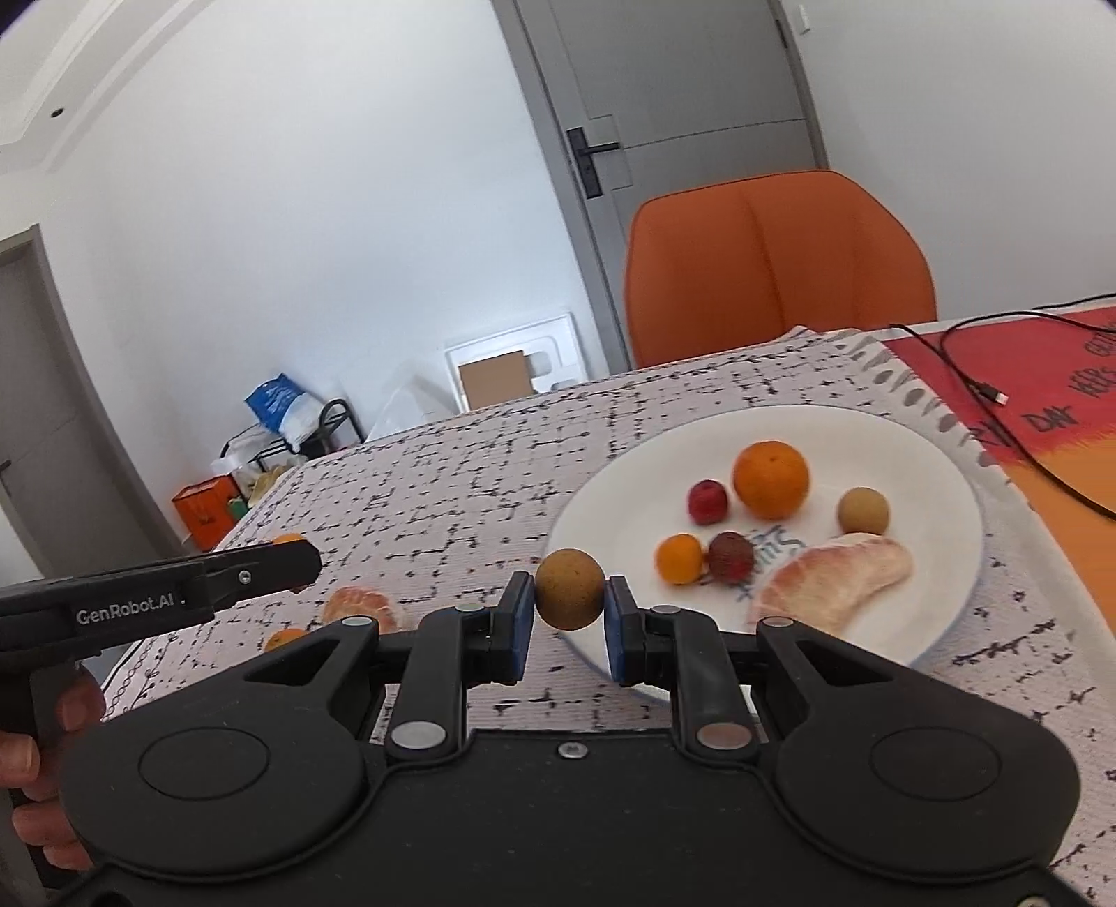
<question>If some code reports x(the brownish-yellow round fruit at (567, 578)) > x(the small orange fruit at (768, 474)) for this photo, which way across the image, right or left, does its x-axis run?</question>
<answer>Left.</answer>
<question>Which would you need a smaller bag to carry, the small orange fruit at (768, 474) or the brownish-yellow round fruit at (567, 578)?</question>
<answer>The brownish-yellow round fruit.</answer>
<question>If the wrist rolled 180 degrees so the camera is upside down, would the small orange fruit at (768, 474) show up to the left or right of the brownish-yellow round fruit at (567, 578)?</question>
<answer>Left.</answer>
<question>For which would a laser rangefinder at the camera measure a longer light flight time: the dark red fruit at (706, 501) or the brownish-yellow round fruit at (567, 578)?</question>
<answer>The dark red fruit.</answer>
